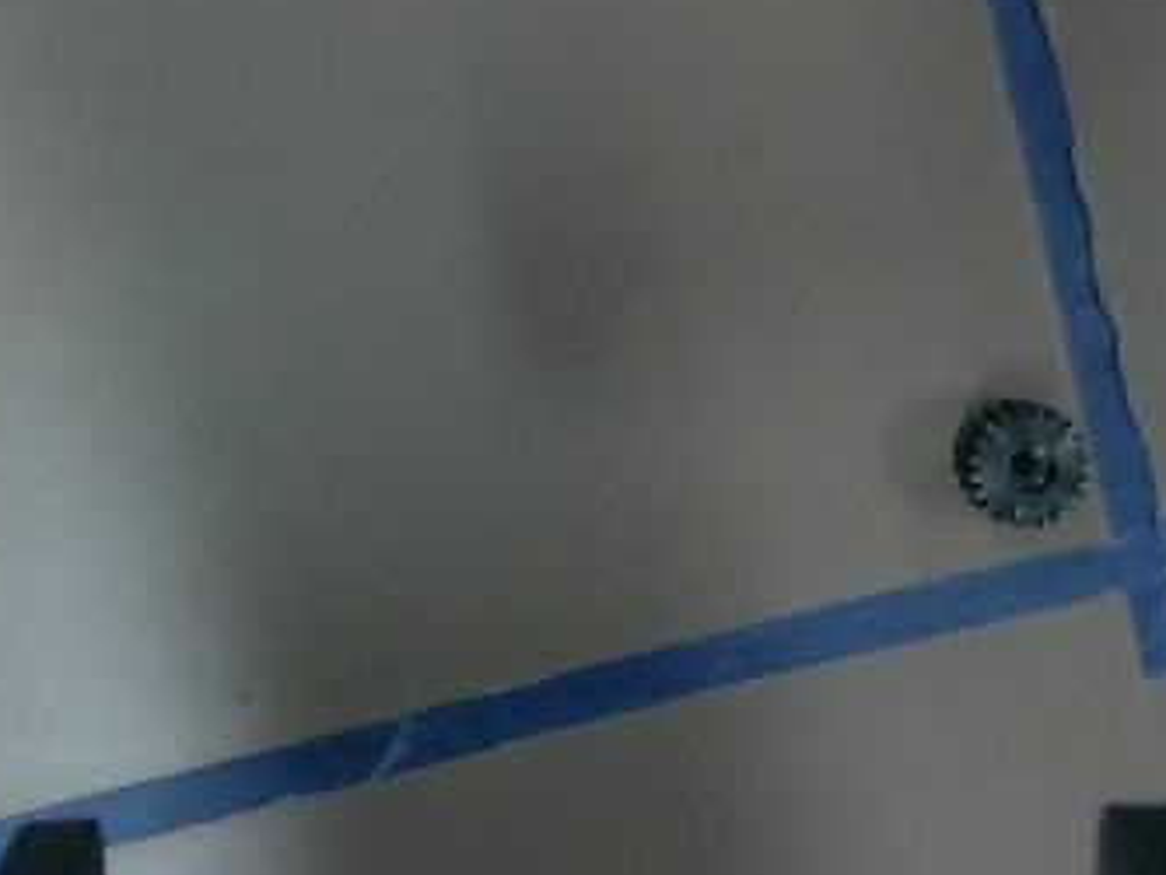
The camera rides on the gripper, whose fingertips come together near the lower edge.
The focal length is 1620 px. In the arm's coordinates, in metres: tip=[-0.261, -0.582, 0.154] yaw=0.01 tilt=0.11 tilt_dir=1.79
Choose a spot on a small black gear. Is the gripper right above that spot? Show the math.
Small black gear: at (1020, 453)
Spot straight below the gripper: (558, 578)
Gap right in the picture ≈ 0.082 m
Gap up in the picture ≈ 0.021 m
Picture right, in the arm's axes = (cos(yaw), sin(yaw)) = (cos(0.01), sin(0.01)) = (1.000, 0.010)
Picture up, in the arm's axes = (-sin(yaw), cos(yaw)) = (-0.010, 1.000)
Move = gap right × picture right + gap up × picture up = 0.082 × (1.000, 0.010) + 0.021 × (-0.010, 1.000) = (0.082, 0.022) m
Goal = tip + move = (-0.261, -0.582) + (0.082, 0.022) = (-0.179, -0.560) m
Distance to move = √(0.082² + 0.022²) = 0.085 m
Lined up (within 0.02 m)? 0.085 ≥ 0.02, so no
